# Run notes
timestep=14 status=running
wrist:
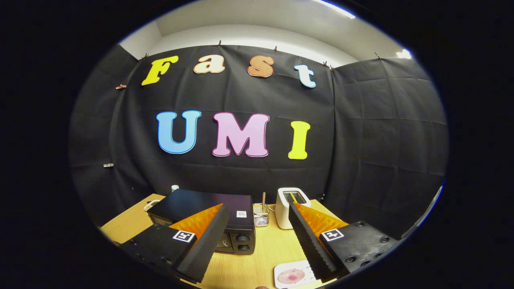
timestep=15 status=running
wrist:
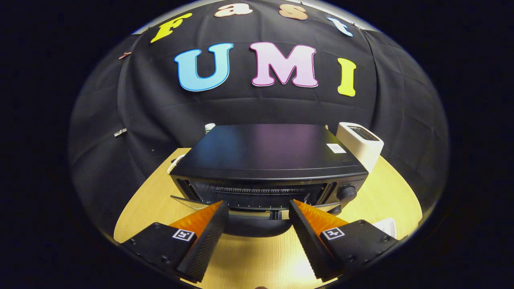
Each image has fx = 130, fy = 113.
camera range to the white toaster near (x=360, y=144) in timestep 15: 13.5 inches
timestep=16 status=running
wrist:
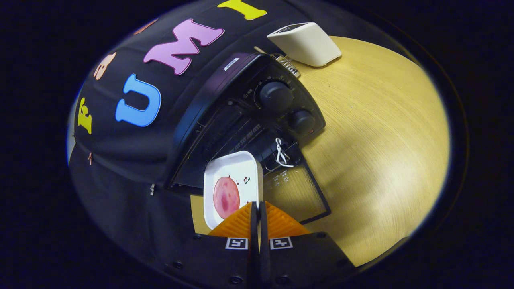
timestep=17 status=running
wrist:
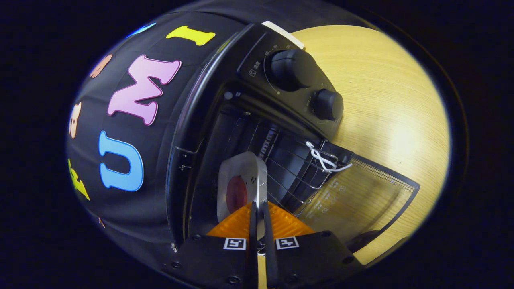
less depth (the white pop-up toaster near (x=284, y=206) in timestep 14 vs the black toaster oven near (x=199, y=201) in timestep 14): the black toaster oven
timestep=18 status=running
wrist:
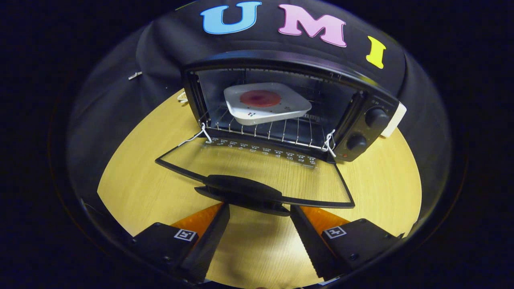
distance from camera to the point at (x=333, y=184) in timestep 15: 7.2 inches
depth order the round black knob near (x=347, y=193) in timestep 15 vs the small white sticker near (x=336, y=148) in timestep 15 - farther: the small white sticker
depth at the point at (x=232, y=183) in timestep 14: 33.6 inches
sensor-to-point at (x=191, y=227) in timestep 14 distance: 3.1 inches
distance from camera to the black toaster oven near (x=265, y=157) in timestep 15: 8.5 inches
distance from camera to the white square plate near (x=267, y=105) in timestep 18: 8.9 inches
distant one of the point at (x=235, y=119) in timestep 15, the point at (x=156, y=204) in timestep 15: the point at (x=235, y=119) in timestep 15
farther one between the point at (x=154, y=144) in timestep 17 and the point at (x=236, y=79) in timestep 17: the point at (x=154, y=144) in timestep 17
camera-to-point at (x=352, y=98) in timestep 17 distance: 6.9 inches
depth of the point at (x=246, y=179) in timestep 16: 7.2 inches
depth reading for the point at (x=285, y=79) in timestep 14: 35.4 inches
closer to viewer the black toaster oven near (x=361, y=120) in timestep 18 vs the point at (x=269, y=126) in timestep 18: the black toaster oven near (x=361, y=120) in timestep 18
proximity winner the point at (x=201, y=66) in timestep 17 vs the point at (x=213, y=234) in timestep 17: the point at (x=213, y=234) in timestep 17
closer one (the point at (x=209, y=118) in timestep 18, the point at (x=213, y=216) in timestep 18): the point at (x=213, y=216) in timestep 18
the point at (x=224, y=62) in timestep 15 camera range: 21.4 inches
